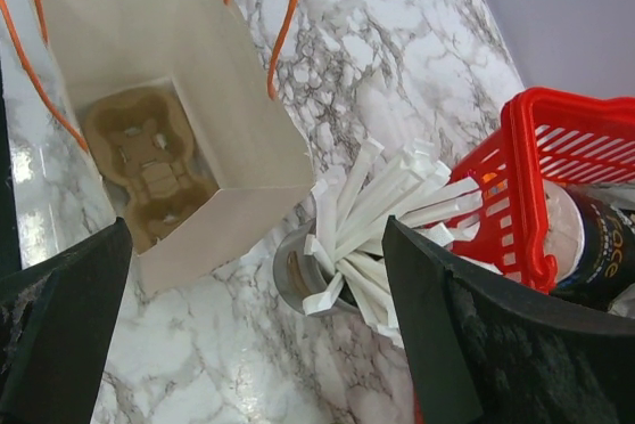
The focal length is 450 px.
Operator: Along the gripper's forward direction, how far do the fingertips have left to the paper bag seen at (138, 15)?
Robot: 10.7 inches.
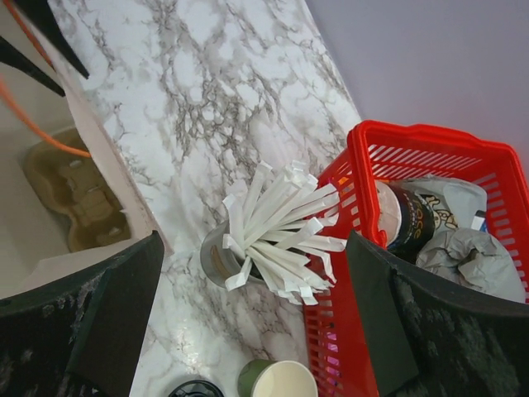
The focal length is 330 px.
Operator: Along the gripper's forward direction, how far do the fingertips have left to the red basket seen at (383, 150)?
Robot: 10.2 inches.
